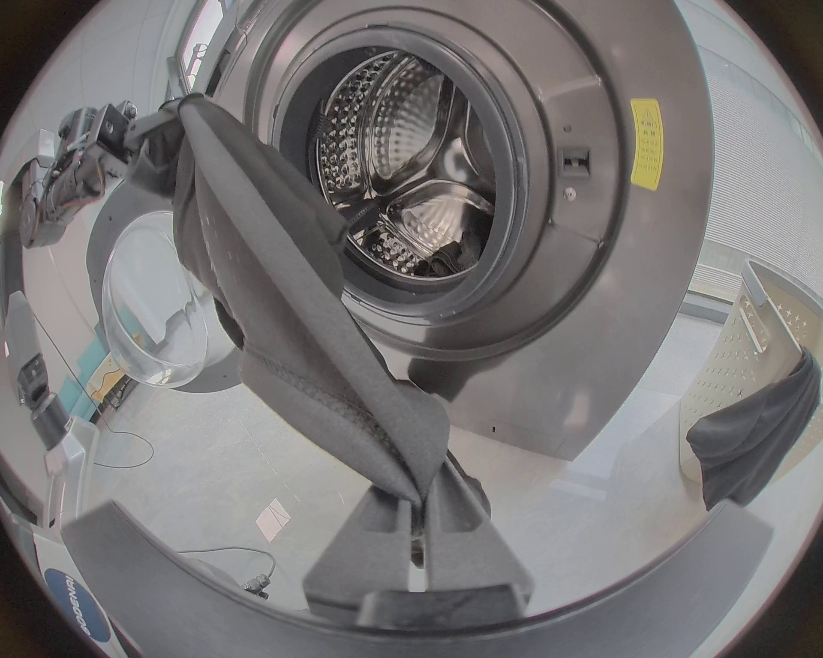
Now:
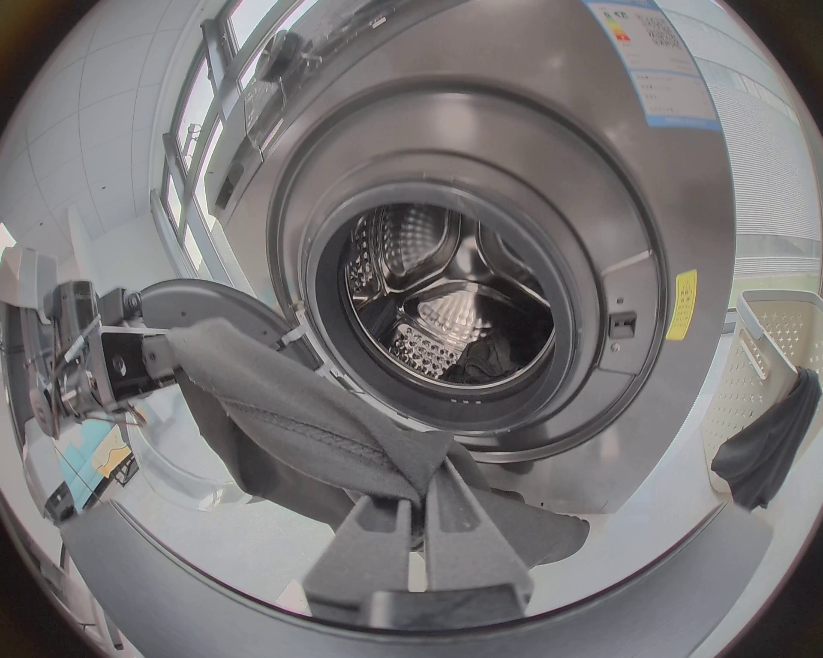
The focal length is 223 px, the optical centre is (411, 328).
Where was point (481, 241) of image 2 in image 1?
[468, 143]
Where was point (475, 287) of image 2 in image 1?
[459, 190]
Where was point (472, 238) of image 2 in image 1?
[459, 140]
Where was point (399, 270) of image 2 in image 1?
[386, 172]
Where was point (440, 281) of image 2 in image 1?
[424, 183]
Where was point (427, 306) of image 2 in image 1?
[410, 213]
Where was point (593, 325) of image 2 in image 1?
[538, 161]
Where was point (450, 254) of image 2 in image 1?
[435, 152]
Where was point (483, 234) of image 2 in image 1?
[472, 135]
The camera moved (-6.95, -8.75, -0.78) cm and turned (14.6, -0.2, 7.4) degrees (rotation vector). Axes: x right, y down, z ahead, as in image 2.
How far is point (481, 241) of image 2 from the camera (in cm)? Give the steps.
Match in image 1: (468, 143)
Lens distortion: too large to triangulate
Depth by eye ≈ 41.3 cm
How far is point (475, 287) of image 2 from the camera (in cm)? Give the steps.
Match in image 1: (459, 190)
Lens distortion: too large to triangulate
Depth by eye ≈ 47.3 cm
